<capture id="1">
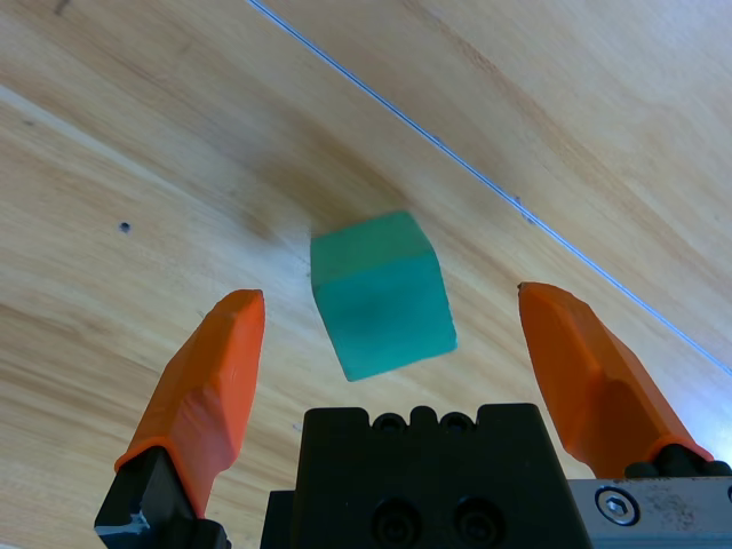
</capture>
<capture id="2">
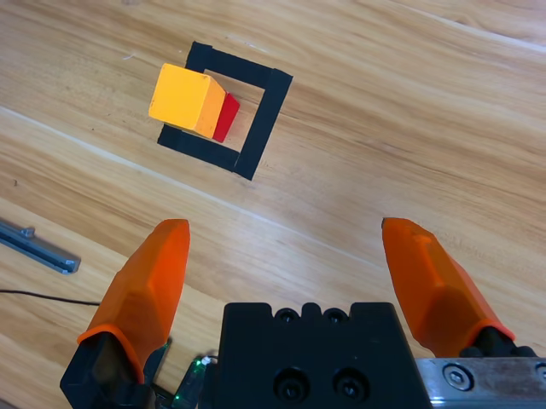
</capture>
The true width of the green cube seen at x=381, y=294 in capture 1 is 4.0 cm.
